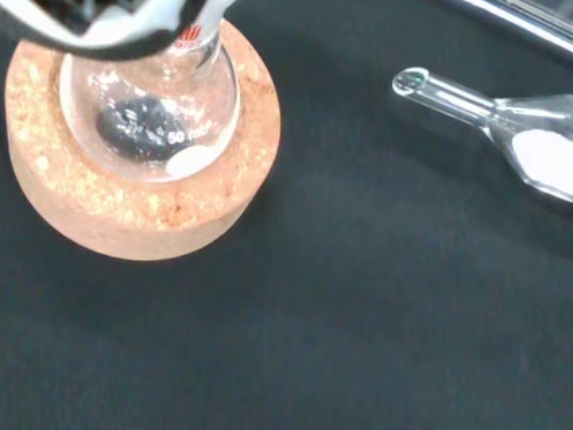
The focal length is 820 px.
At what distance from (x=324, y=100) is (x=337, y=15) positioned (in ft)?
0.12

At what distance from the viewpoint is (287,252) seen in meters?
0.27

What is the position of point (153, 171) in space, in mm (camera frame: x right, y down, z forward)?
(-38, -12, 236)

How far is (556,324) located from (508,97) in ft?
0.29

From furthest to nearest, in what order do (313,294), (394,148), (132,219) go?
(394,148) > (313,294) > (132,219)

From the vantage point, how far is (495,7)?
333 millimetres

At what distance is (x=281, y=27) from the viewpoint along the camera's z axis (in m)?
0.30

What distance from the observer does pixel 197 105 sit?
0.23 metres

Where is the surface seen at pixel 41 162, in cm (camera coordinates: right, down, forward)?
(-6.7, -1.4, 22.9)

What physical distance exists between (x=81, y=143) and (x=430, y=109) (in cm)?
13.5

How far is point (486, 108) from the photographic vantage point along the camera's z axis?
0.981ft

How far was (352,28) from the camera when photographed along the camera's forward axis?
310 mm

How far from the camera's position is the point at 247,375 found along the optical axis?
0.830 ft

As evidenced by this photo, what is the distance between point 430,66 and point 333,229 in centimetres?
8.1

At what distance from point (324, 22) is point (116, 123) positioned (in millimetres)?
106

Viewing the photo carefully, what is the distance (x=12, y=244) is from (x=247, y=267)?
0.233 ft

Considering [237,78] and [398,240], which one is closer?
[237,78]

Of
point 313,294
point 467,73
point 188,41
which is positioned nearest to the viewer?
point 188,41

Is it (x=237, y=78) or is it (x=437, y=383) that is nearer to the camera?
(x=237, y=78)

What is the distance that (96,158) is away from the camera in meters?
0.23

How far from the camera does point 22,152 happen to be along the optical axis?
0.23 m

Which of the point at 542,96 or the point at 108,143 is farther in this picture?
the point at 542,96

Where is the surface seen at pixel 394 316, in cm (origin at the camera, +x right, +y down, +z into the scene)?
(3.6, 3.4, 27.5)
